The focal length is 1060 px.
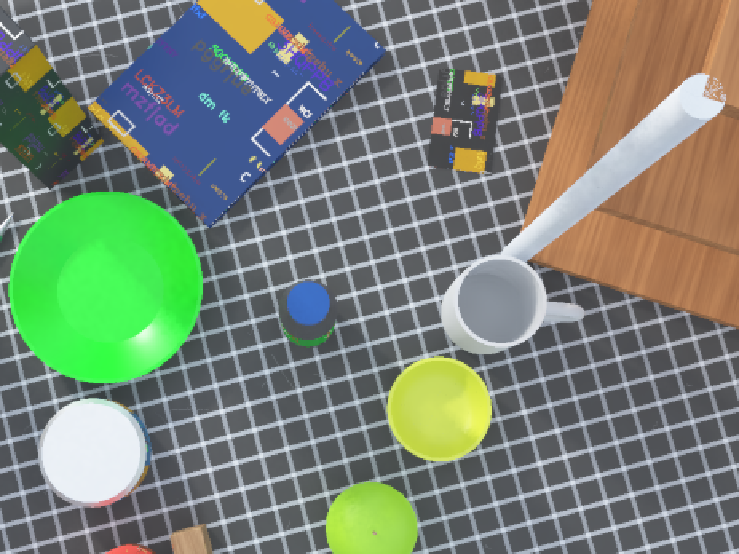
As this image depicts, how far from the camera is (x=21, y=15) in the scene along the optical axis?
0.899m

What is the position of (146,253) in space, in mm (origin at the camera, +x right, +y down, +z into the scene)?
(-185, -20, 872)

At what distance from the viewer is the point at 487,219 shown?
2.944ft

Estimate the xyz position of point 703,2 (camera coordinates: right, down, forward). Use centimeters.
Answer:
(21.2, -17.5, 70.2)

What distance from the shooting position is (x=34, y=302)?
33.50 inches

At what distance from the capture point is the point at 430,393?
0.870 meters

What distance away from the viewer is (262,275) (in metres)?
0.879

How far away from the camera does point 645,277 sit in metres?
0.885

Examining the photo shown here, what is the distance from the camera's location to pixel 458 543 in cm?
85.7

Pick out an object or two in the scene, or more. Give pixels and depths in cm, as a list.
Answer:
- can (94, 452): 81.6 cm
- block (193, 553): 80.8 cm
- bowl (439, 409): 86.8 cm

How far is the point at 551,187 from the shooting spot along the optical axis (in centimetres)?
89.2

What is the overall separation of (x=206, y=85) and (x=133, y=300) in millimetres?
190
